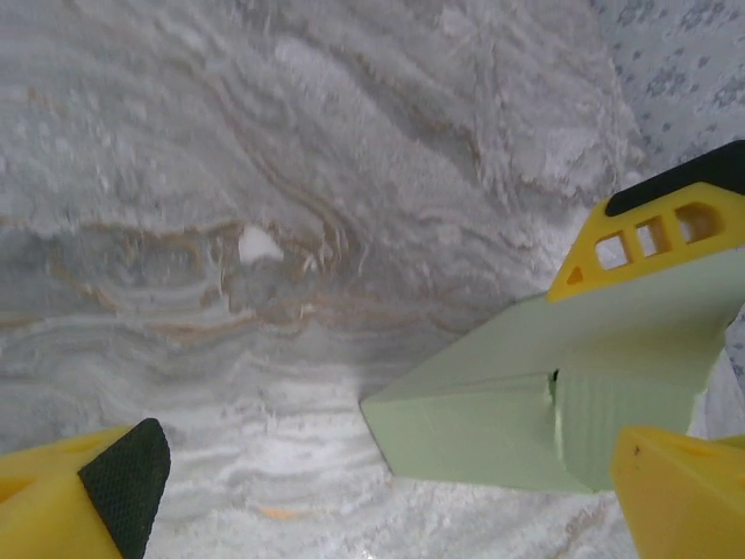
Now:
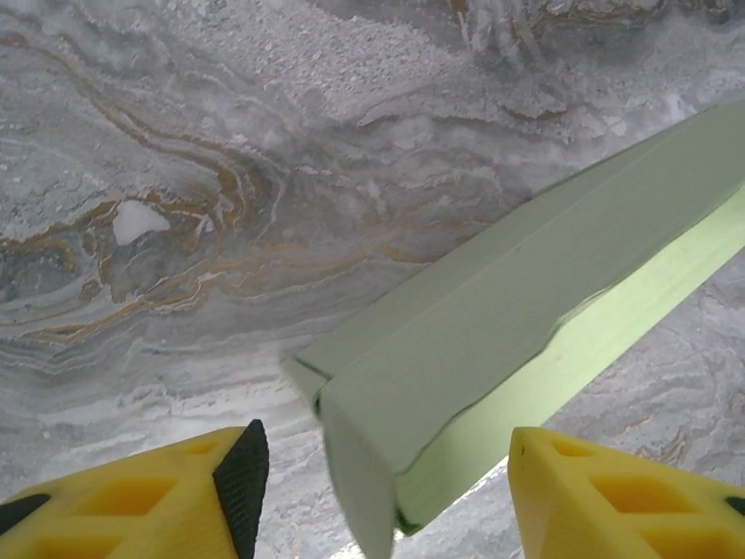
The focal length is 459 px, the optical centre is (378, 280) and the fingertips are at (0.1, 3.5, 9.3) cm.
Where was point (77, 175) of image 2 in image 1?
[214, 191]
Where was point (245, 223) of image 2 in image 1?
[339, 269]
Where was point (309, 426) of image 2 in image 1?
[375, 459]
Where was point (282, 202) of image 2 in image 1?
[366, 260]
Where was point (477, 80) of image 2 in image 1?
[486, 211]
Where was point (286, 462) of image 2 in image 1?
[355, 493]
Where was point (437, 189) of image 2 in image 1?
[463, 280]
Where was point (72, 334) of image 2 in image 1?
[188, 335]
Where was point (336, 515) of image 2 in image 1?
[391, 550]
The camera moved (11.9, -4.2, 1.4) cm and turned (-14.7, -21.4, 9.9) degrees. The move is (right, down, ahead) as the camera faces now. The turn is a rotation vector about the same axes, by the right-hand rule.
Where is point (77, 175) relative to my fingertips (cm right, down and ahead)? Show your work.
In image 1: (214, 191)
Lens distortion: small
Without the rotation = (214, 191) rotated by (14.7, 21.4, -9.9) degrees = (363, 86)
Parallax in x = 363 - 77 = 286 px
Pixels from centre = 363 - 378 = -15 px
Depth = (focal length * move right - pixels from centre * move ahead) / parallax = (459 * 11.9 - (-15) * 1.4) / 286 = (5462.1 - (-21)) / 286 = 5483.1 / 286 = 19.2 cm
Right of the camera ≈ -12.8 cm
Down from the camera ≈ -4.5 cm
Offset = (right, down, depth) - fingertips = (-12.8, -4.5, 19.2) - (0.1, 3.5, 9.3) = (-12.9, -8.0, 9.9) cm
Between the fingers? no
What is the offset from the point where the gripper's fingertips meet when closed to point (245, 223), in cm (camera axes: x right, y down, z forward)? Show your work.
In image 1: (339, 269)
Lens distortion: small
Without the rotation = (339, 269) rotated by (14.7, 21.4, -9.9) degrees = (504, 136)
Parallax in x = 504 - 245 = 259 px
Pixels from centre = 504 - 378 = 126 px
Depth = (focal length * move right - pixels from centre * move ahead) / parallax = (459 * 11.9 - 126 * 1.4) / 259 = (5462.1 - 176.4) / 259 = 5285.7 / 259 = 20.4 cm
Right of the camera = (x - centre x) * depth / focal length = (245 - 378) * 20.4 / 459 = -5.9 cm
Down from the camera = (y - centre y) * depth / focal length = (223 - 280) * 20.4 / 459 = -2.5 cm
Offset = (right, down, depth) - fingertips = (-5.9, -2.5, 20.4) - (0.1, 3.5, 9.3) = (-6.0, -6.0, 11.1) cm
Between the fingers? no
